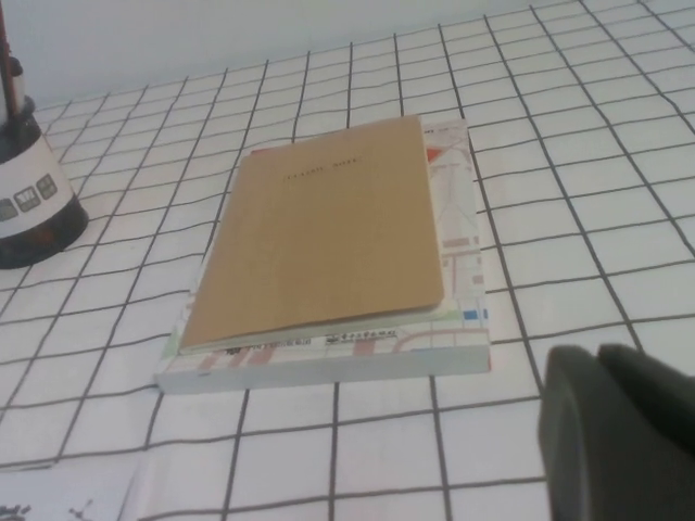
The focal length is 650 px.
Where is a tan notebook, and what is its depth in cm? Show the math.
Location: (327, 238)
Endpoints: (213, 249), (431, 210)
Size in the image = √((431 - 213)² + (249 - 210)²) = 221 px
Real size ≈ 13.9 cm
Depth = focal length · real size / size in the image = 650 · 13.9 / 221 = 40.9 cm
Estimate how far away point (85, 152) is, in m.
0.655
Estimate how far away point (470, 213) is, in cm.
39.3
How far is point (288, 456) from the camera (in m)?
0.301
